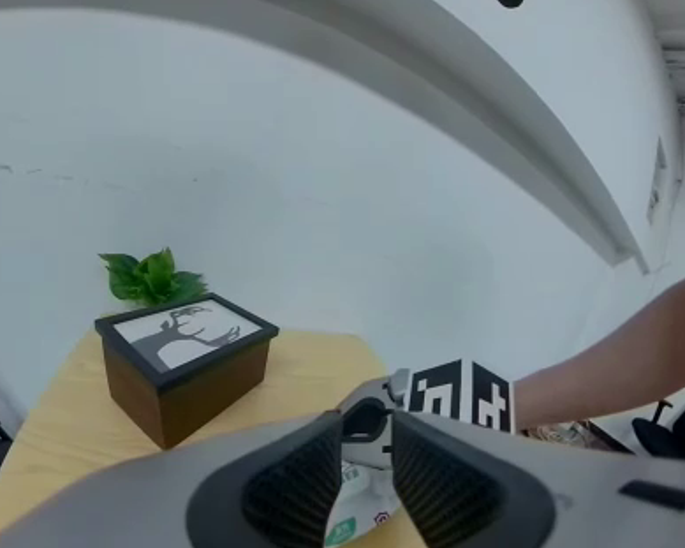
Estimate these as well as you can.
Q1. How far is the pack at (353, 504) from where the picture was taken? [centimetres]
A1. 22.6 centimetres

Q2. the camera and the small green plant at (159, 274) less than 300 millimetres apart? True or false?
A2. False

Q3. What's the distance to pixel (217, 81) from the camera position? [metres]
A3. 0.437 metres

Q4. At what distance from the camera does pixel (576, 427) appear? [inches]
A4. 43.4 inches

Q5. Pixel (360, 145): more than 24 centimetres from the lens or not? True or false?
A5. True

